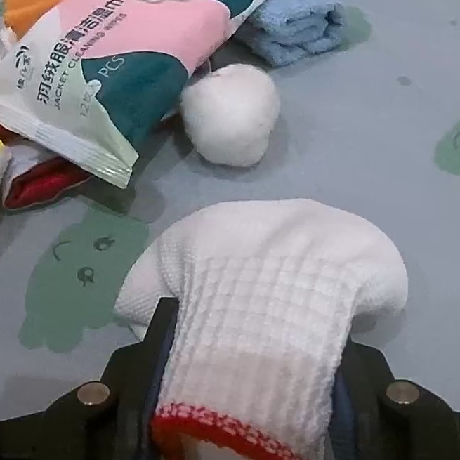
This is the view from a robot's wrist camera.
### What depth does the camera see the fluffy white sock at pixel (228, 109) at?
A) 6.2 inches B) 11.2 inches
A) 6.2 inches

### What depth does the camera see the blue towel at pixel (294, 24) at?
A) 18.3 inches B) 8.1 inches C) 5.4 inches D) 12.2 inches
B) 8.1 inches

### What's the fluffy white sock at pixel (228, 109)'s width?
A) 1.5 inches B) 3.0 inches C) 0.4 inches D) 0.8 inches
A) 1.5 inches

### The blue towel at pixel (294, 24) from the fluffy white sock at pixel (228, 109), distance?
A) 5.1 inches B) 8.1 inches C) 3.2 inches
C) 3.2 inches

